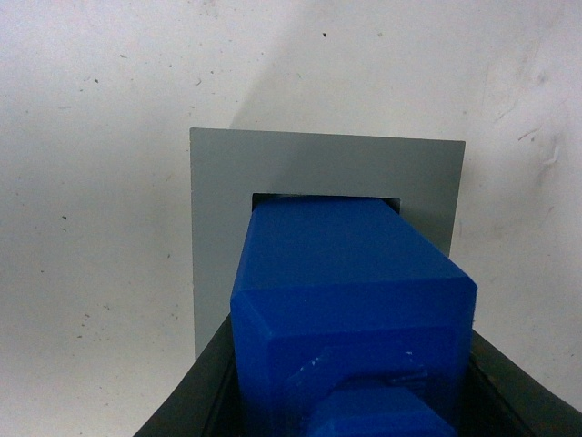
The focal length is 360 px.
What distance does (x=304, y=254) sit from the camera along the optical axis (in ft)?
0.258

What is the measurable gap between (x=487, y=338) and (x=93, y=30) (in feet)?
0.915

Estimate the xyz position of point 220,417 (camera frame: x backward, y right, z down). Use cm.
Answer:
(-6.5, -1.3, 3.5)

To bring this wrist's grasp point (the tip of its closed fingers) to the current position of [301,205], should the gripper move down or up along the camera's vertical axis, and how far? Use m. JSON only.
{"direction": "up", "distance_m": 0.028}

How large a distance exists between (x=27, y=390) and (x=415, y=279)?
24.3cm

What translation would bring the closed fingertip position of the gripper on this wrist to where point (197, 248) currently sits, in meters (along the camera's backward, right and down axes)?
(-0.022, -0.039, -0.014)

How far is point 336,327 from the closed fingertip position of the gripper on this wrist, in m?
0.038

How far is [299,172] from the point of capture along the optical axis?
11.6 cm

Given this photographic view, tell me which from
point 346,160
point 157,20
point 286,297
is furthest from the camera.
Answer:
point 157,20

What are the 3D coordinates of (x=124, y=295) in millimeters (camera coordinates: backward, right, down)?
(-200, -93, 40)

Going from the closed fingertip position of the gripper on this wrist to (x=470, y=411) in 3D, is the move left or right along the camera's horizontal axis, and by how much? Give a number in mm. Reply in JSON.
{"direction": "right", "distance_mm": 29}

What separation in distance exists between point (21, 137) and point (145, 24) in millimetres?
85

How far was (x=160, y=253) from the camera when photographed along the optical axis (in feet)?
0.645

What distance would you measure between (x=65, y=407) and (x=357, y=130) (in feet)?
0.762

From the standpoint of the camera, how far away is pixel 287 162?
11.6cm

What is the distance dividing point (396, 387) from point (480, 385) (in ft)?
0.058

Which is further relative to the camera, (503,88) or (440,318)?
(503,88)

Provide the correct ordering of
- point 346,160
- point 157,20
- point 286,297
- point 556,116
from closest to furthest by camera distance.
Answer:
point 286,297 < point 346,160 < point 157,20 < point 556,116

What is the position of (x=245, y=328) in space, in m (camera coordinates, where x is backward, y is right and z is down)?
(-0.065, -0.008, 0.019)

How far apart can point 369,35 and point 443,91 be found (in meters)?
0.048

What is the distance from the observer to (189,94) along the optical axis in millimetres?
181

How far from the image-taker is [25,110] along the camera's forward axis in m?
0.179

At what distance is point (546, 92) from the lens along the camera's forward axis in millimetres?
195

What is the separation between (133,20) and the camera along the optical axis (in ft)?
0.571

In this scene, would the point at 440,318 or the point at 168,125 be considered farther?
the point at 168,125

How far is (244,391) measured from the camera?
2.70 inches

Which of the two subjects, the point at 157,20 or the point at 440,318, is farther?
the point at 157,20
